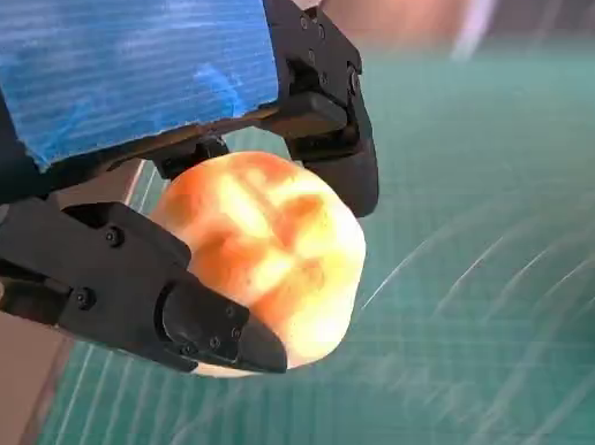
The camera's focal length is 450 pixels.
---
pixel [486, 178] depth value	11.0 inches
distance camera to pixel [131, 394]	7.5 inches
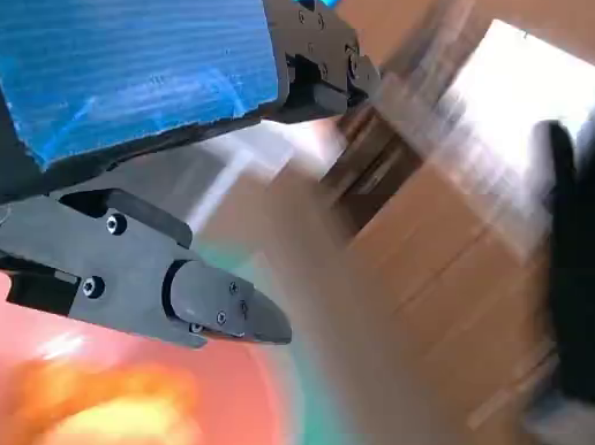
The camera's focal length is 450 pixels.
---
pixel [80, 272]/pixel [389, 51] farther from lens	pixel [389, 51]
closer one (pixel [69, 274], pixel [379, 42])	pixel [69, 274]
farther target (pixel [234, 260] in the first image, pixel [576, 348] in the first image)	pixel [576, 348] in the first image
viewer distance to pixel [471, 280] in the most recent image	94.6 inches
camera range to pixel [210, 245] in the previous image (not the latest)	4.5 inches
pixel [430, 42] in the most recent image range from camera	114.8 inches
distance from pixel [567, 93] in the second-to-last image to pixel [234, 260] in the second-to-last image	12.9 inches
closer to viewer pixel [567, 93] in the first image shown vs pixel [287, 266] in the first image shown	pixel [287, 266] in the first image shown
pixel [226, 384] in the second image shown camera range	12.6 inches
